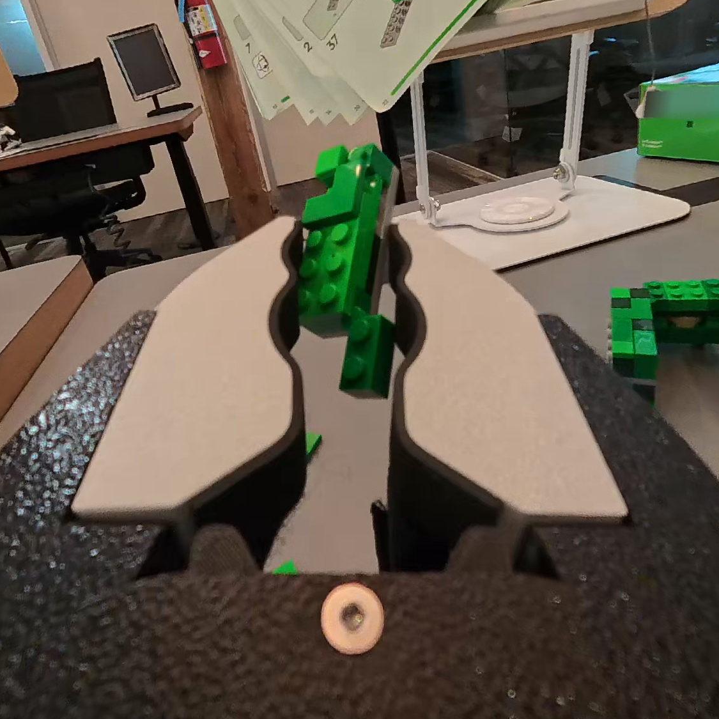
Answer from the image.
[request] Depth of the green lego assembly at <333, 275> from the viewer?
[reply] around 11cm
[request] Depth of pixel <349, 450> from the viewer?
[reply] around 25cm
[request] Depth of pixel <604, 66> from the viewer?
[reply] around 296cm
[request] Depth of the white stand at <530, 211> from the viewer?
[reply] around 43cm
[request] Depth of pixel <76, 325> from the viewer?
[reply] around 42cm
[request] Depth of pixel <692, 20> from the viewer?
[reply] around 286cm
